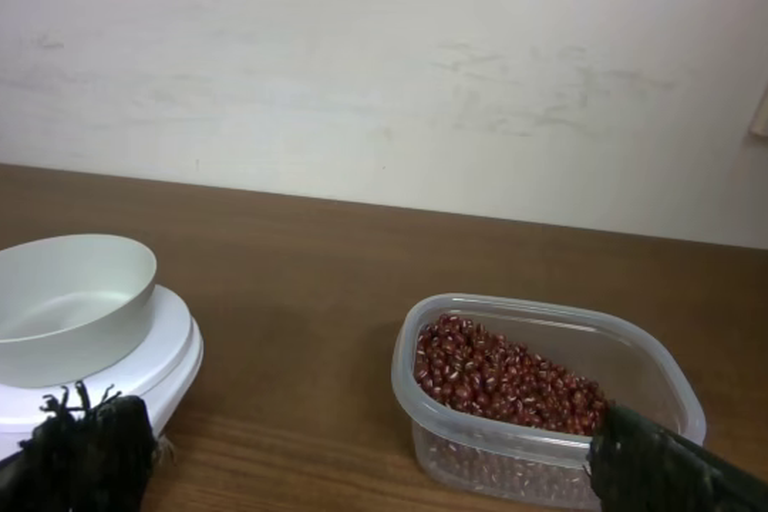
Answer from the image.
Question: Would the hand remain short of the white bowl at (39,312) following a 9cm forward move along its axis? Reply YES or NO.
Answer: YES

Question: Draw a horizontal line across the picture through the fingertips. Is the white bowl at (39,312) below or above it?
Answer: above

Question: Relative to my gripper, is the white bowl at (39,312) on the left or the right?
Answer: left

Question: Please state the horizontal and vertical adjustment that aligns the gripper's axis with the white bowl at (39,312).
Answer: 24.0cm to the left and 9.9cm down

